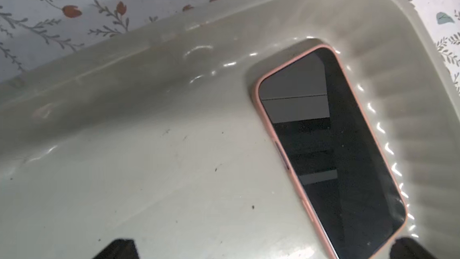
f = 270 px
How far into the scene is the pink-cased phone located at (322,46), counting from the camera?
Roughly 202 mm.
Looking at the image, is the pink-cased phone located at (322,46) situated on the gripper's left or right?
Right.
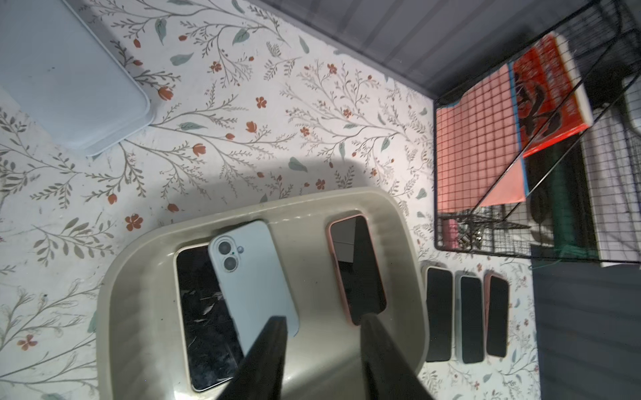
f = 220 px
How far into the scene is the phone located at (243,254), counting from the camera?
Roughly 271 mm.
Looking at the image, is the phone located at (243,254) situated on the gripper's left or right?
Left.
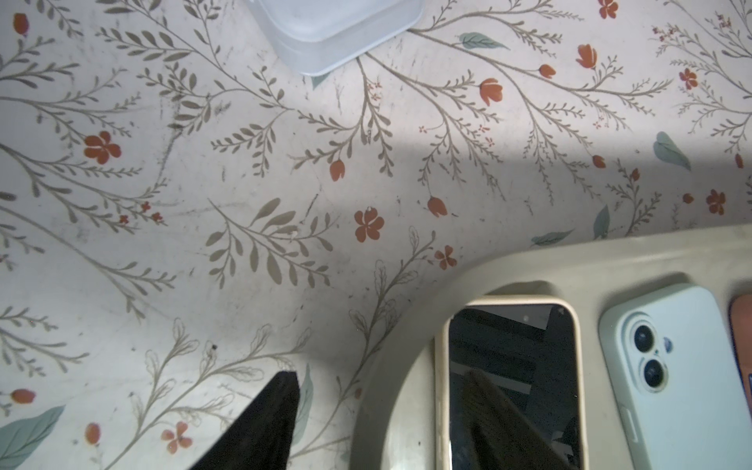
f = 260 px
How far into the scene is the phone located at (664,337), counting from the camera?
Roughly 147 mm.
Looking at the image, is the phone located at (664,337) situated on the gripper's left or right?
Right.
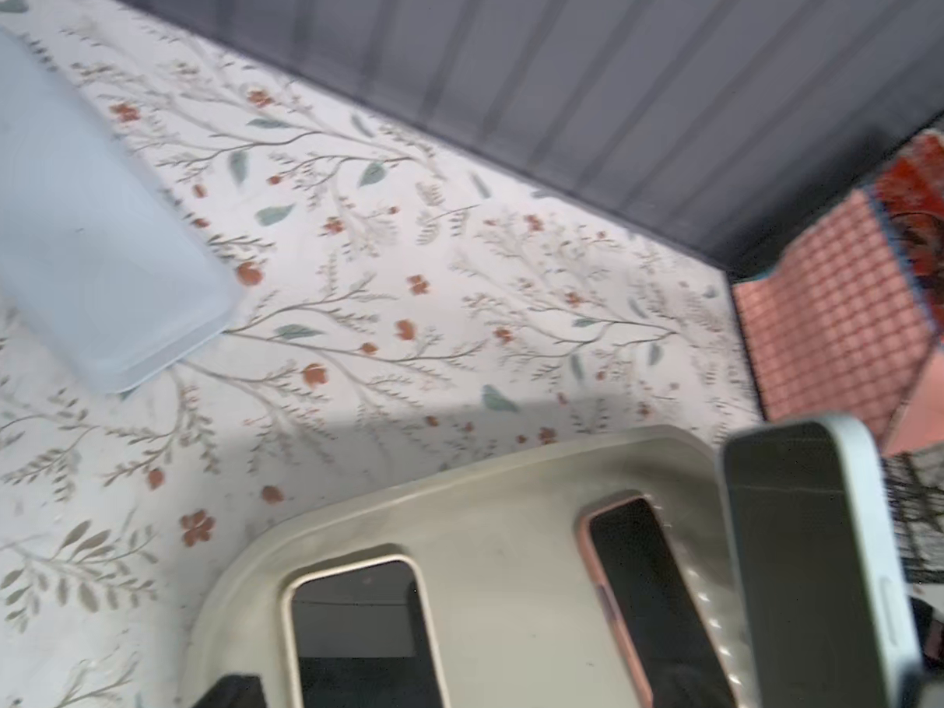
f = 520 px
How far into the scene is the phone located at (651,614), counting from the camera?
Roughly 351 mm.
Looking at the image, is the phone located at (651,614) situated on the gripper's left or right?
Right.
